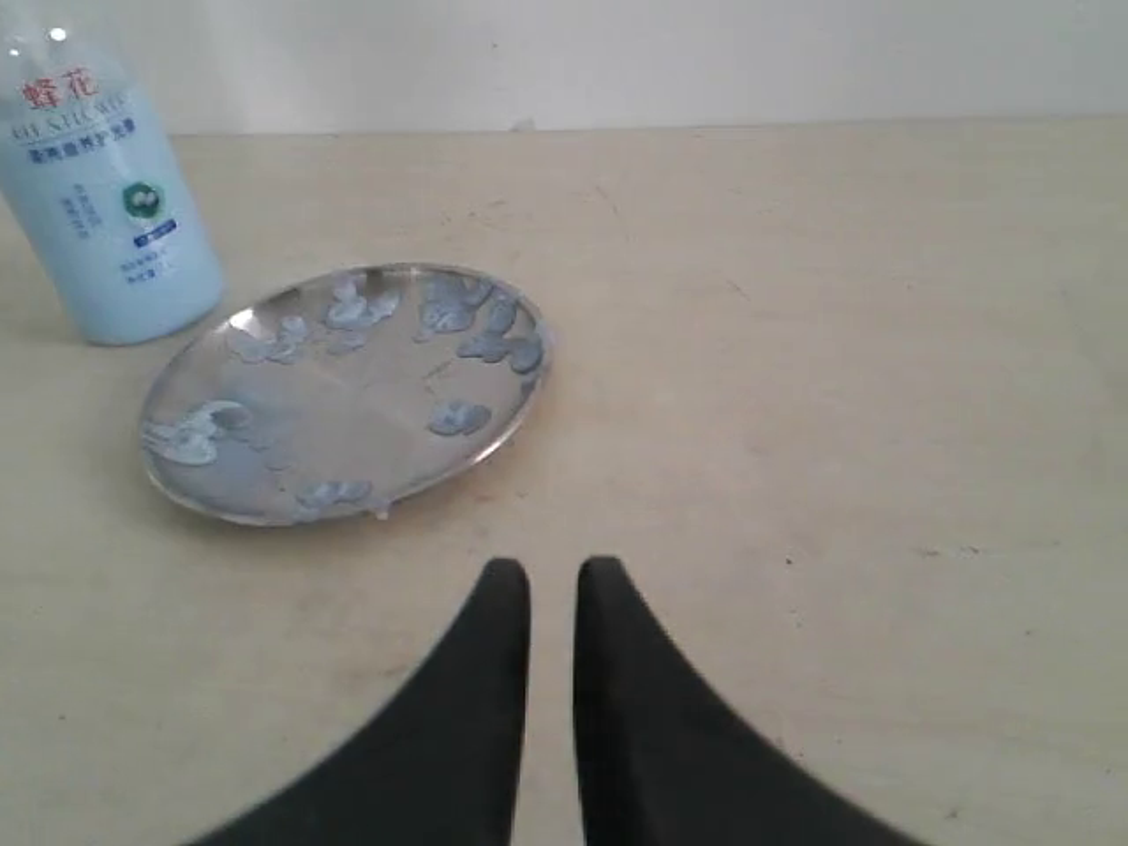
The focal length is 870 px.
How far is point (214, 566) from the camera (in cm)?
36.2
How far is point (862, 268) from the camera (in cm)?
48.3
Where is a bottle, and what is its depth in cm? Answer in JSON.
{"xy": [111, 192], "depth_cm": 46.5}
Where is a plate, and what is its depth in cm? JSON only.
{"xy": [346, 393], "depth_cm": 44.5}
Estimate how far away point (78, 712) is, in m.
0.313
